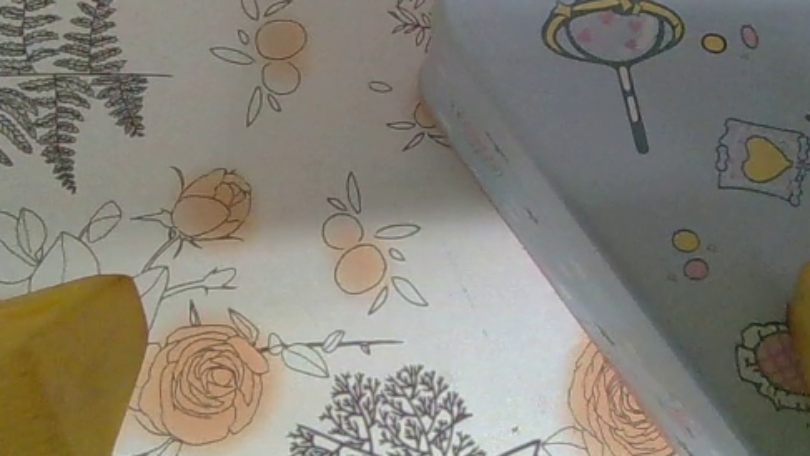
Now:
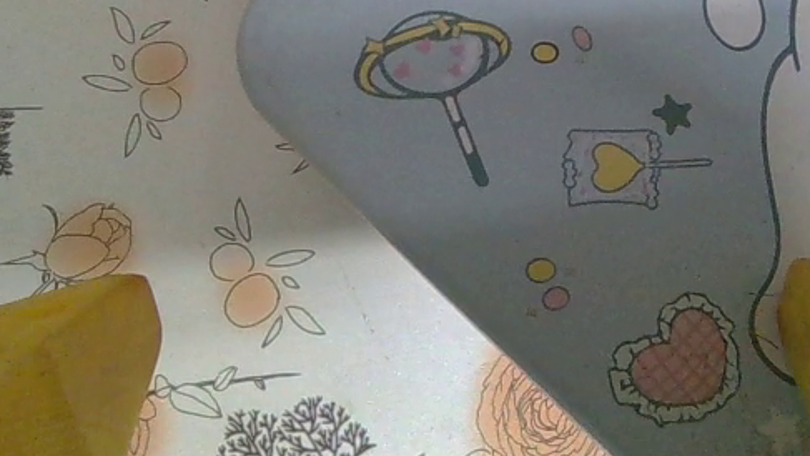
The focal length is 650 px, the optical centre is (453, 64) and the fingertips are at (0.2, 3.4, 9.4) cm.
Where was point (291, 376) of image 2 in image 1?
[395, 344]
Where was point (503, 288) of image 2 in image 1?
[650, 251]
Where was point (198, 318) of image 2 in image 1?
[310, 283]
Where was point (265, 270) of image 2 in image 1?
[373, 241]
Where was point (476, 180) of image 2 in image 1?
[638, 147]
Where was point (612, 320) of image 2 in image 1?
[745, 300]
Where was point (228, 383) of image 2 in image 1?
[336, 346]
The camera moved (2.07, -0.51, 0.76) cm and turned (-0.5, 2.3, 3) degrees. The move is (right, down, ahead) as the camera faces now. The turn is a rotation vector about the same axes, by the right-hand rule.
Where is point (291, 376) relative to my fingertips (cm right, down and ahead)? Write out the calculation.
Same point in image 1: (395, 344)
Lens distortion: small
Without the rotation = (395, 344) rotated by (0.5, -2.3, -3) degrees = (383, 342)
Shift in x = 383 − 291 = 92 px
Pixels from centre = 383 − 453 = -70 px
Depth = (focal length × move right − pixels from centre × move ahead) ÷ shift = (650 × 2.07 − (-70) × 0.76) ÷ 92 = (1345.5 − (-53.2)) ÷ 92 = 1398.7 ÷ 92 = 15.2 cm
Right of the camera = (x − centre x) × depth ÷ focal length = (291 − 453) × 15.2 ÷ 650 = -3.8 cm
Down from the camera = (y − centre y) × depth ÷ focal length = (376 − 64) × 15.2 ÷ 650 = 7.3 cm
Offset = (right, down, depth) − fingertips = (-3.8, 7.3, 15.2) − (0.2, 3.4, 9.4) = (-4.0, 3.9, 5.8) cm
Would closing now pinch that exact spot? no
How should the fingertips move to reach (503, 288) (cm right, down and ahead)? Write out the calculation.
Same point in image 1: (650, 251)
Lens distortion: small
Without the rotation = (650, 251) rotated by (0.5, -2.3, -3) degrees = (631, 233)
Shift in x = 631 − 503 = 128 px
Pixels from centre = 631 − 453 = 178 px
Depth = (focal length × move right − pixels from centre × move ahead) ÷ shift = (650 × 2.07 − 178 × 0.76) ÷ 128 = (1345.5 − 135.28) ÷ 128 = 1210.22 ÷ 128 = 9.5 cm
Right of the camera = (x − centre x) × depth ÷ focal length = (503 − 453) × 9.5 ÷ 650 = 0.7 cm
Down from the camera = (y − centre y) × depth ÷ focal length = (288 − 64) × 9.5 ÷ 650 = 3.3 cm
Offset = (right, down, depth) − fingertips = (0.7, 3.3, 9.5) − (0.2, 3.4, 9.4) = (0.5, -0.1, 0.1) cm
Would closing now pinch that exact spot? yes
